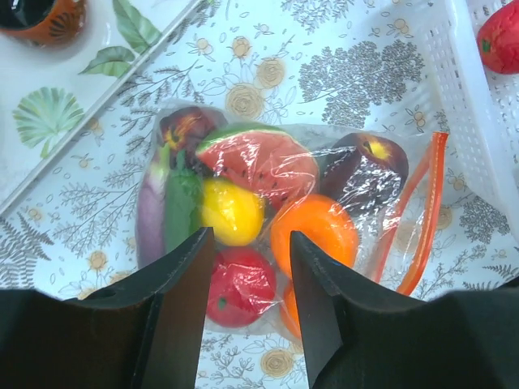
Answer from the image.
Horizontal move in the image needed to bring the purple eggplant to the watermelon slice: right.
Given the location of the purple eggplant near x=150, y=200, the move that brings the green vegetable near x=184, y=192 there in camera terms is 1.2 in left, 0.3 in down and 0.3 in forward.
